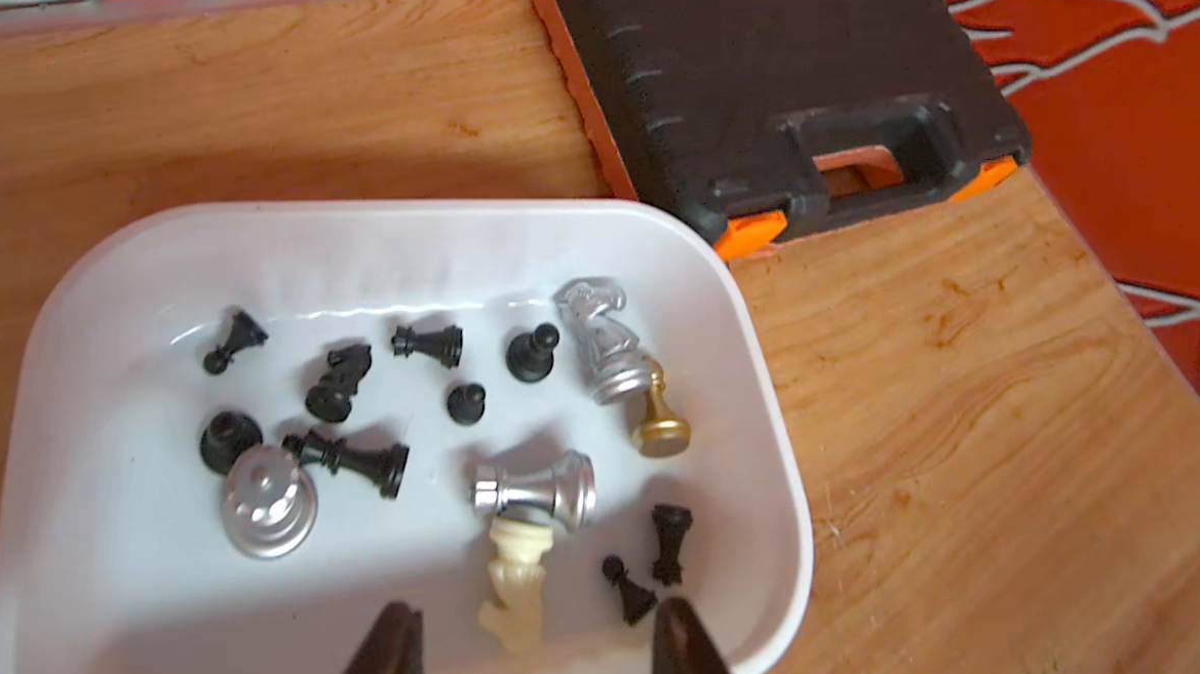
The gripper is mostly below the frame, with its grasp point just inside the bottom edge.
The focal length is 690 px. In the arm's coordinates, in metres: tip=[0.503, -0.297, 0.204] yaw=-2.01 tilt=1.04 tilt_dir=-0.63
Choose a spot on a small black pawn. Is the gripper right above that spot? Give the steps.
Small black pawn: pixel (245, 332)
Where the gripper would land: (373, 666)
Gap right in the image ≈ -0.063 m
Gap up in the image ≈ 0.102 m
Image right, in the arm's axes = (cos(yaw), sin(yaw)) = (cos(-2.01), sin(-2.01)) = (-0.425, -0.905)
Image up, in the arm's axes = (-sin(yaw), cos(yaw)) = (0.905, -0.425)
Move = gap right × image right + gap up × image up = -0.063 × (-0.425, -0.905) + 0.102 × (0.905, -0.425) = (0.119, 0.014) m
New position = tip + move = (0.503, -0.297) + (0.119, 0.014) = (0.622, -0.283) m
Distance to move = √(0.119² + 0.014²) = 0.120 m
Lined up (within 0.02 m)? 0.120 ≥ 0.02, so no
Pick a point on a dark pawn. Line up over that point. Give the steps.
Dark pawn: pixel (635, 598)
Where the gripper would land: (373, 666)
Gap right in the image ≈ 0.097 m
Gap up in the image ≈ 0.022 m
Image right, in the arm's axes = (cos(yaw), sin(yaw)) = (cos(-2.01), sin(-2.01)) = (-0.425, -0.905)
Image up, in the arm's axes = (-sin(yaw), cos(yaw)) = (0.905, -0.425)
Move = gap right × image right + gap up × image up = 0.097 × (-0.425, -0.905) + 0.022 × (0.905, -0.425) = (-0.021, -0.097) m
New position = tip + move = (0.503, -0.297) + (-0.021, -0.097) = (0.482, -0.394) m
Distance to move = √((-0.021)² + (-0.097)²) = 0.099 m
Already lined up (within 0.02 m)? 0.099 ≥ 0.02, so no
